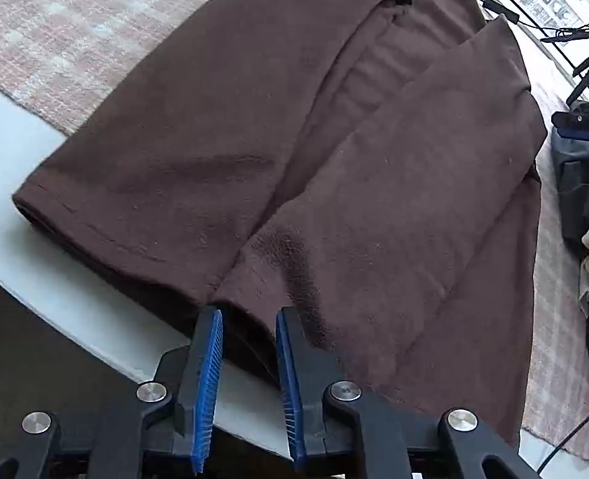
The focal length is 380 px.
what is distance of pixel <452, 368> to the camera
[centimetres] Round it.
21

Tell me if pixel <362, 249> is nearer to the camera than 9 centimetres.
No.

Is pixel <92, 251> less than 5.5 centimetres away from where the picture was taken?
No.

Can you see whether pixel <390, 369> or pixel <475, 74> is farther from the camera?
pixel <475, 74>

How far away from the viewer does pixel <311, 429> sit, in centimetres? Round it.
7

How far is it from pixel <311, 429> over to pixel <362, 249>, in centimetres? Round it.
11

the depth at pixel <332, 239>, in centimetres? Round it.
17

